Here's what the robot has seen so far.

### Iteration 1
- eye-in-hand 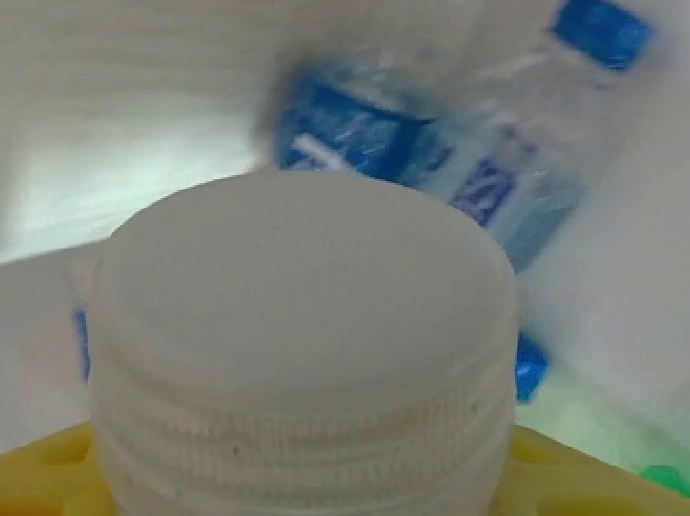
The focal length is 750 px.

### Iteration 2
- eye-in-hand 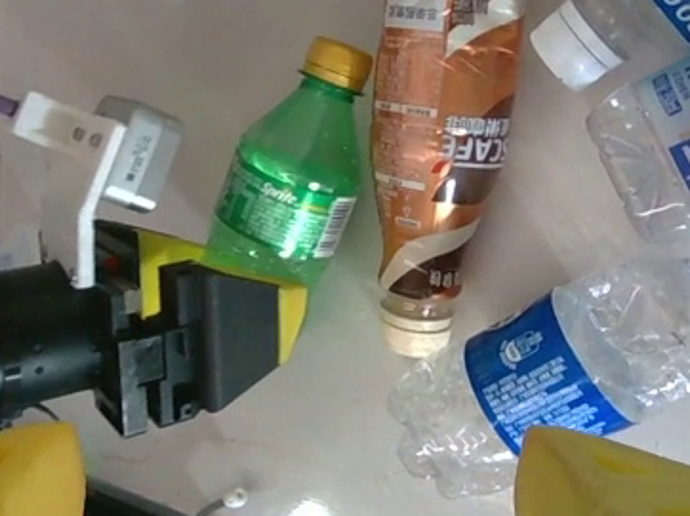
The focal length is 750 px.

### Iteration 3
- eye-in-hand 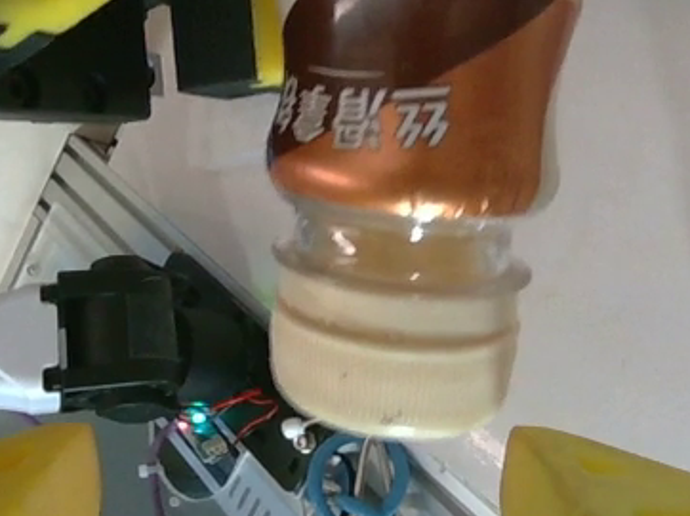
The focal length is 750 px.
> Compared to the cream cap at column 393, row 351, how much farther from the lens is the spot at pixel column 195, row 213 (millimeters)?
495
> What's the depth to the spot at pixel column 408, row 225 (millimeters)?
77
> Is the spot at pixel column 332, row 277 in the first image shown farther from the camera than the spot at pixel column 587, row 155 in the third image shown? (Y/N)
N
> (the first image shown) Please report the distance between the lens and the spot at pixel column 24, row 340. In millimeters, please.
570
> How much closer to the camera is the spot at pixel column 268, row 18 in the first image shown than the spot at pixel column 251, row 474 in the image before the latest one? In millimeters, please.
127
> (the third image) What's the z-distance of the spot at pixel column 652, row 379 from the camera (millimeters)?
364
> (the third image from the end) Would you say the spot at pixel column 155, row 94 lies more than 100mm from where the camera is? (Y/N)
Y
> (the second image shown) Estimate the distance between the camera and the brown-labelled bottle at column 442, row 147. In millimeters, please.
299
